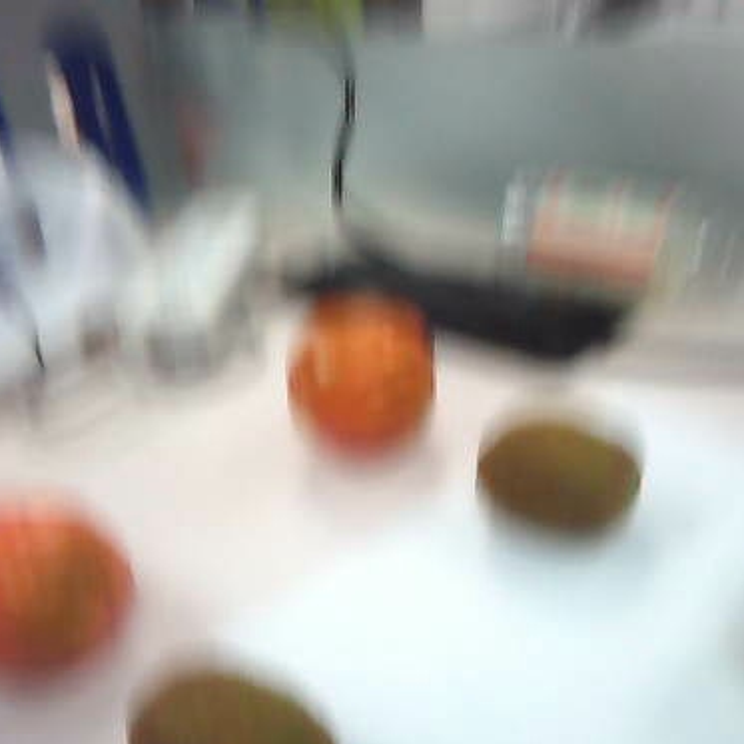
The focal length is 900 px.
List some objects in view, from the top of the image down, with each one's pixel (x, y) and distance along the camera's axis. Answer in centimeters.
- black plastic object: [535, 324], 55.2 cm
- orange fruit: [362, 373], 43.1 cm
- brown kiwi: [557, 475], 36.8 cm

